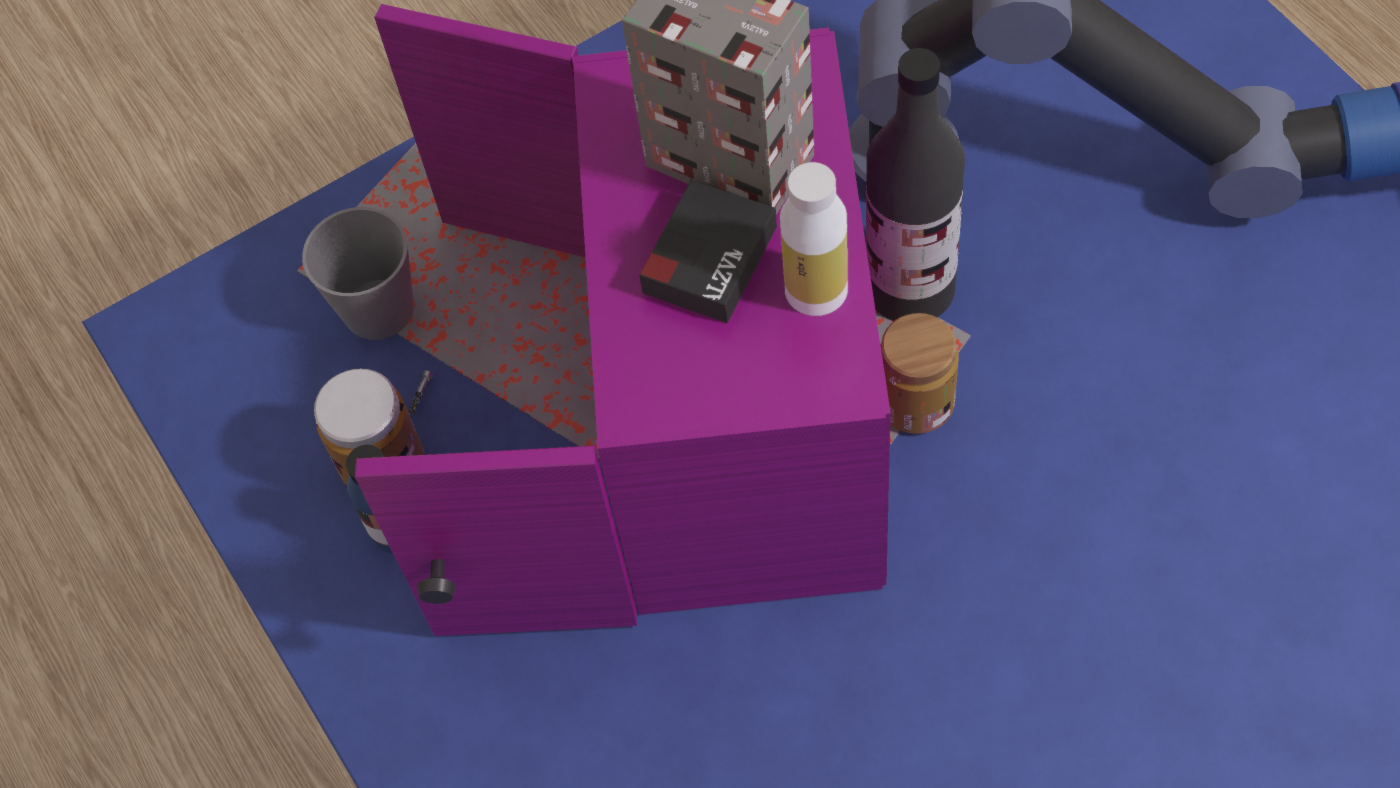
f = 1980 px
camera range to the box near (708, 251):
1.35 m.
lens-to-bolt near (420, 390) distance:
1.67 m.
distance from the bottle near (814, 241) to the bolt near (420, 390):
0.51 m.
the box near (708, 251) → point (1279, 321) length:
0.56 m.
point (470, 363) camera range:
1.68 m.
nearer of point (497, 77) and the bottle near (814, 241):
The bottle near (814, 241).
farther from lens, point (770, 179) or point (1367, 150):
Point (1367, 150).
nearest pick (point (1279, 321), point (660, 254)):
Point (660, 254).
